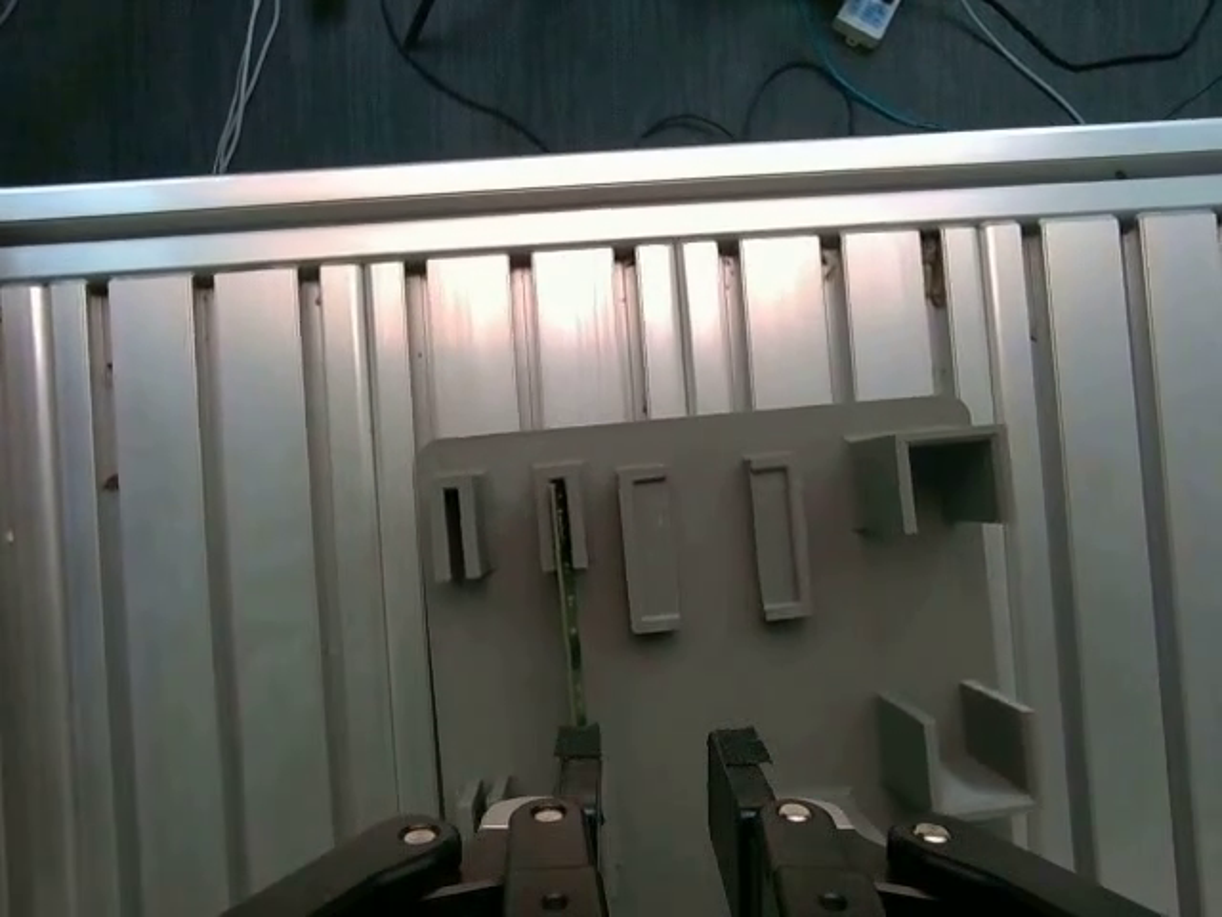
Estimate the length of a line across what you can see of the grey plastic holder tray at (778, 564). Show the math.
Physical span ≈ 20.6 cm
Edge pixels: (435, 690), (991, 640)
Span in pixels = √((991 − 435)² + (690 − 640)²) = 558 px
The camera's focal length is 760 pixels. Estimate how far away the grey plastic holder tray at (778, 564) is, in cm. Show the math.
Distance from the camera = focal length × physical span / span in pixels = 760 × 20.6 / 558 = 28.1 cm
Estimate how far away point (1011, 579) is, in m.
0.287
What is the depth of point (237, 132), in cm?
112.4
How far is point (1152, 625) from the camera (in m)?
0.288
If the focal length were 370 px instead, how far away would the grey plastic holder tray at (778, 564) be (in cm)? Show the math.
Distance from the camera = focal length × physical span / span in pixels = 370 × 20.6 / 558 = 13.7 cm
